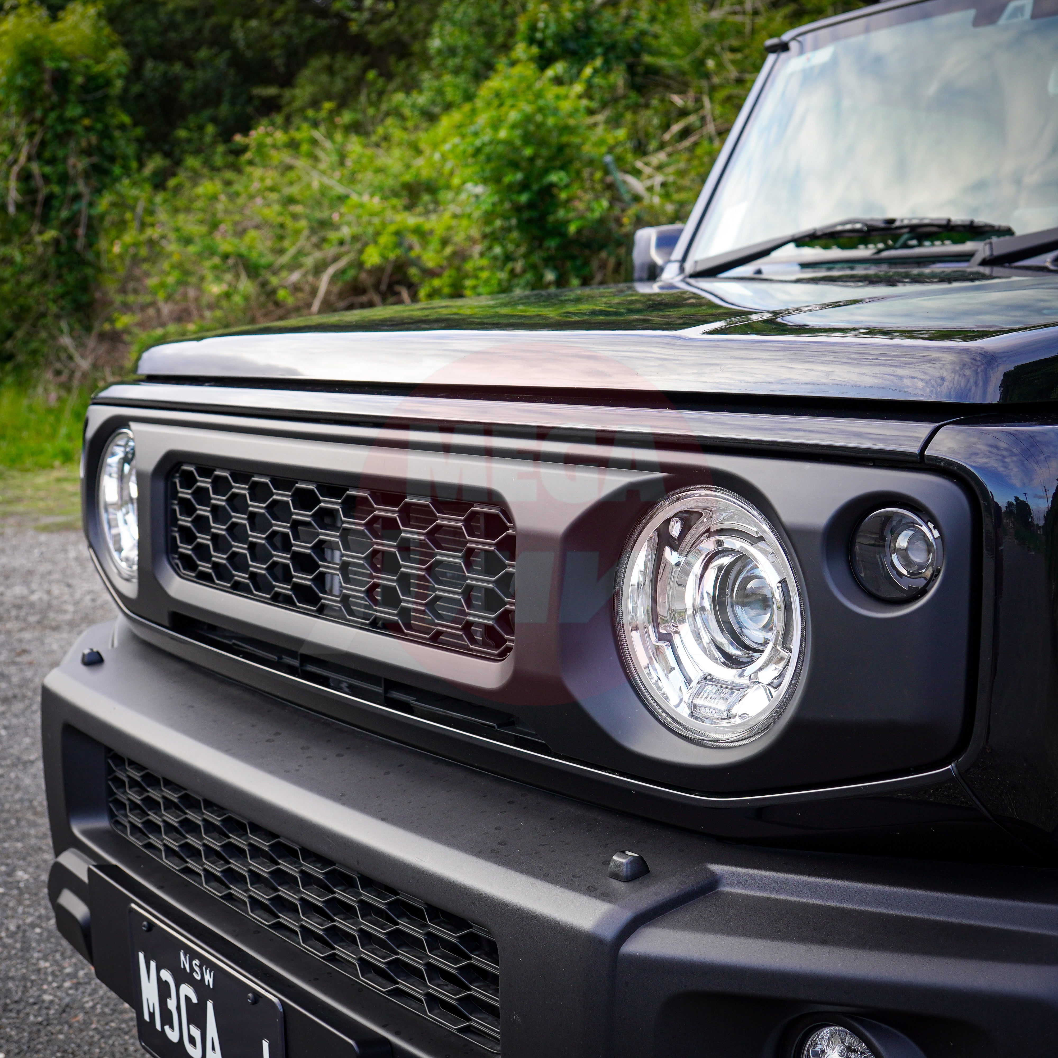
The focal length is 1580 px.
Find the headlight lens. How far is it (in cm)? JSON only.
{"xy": [710, 618], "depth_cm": 130.8}
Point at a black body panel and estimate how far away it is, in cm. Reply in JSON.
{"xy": [568, 597], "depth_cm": 131.0}
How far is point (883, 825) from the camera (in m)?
1.206
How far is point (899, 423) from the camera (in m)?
1.181
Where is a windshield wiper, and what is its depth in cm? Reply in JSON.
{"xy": [839, 230], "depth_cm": 207.8}
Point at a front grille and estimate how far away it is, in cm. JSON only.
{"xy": [317, 902], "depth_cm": 151.5}
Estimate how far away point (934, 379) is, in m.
1.178
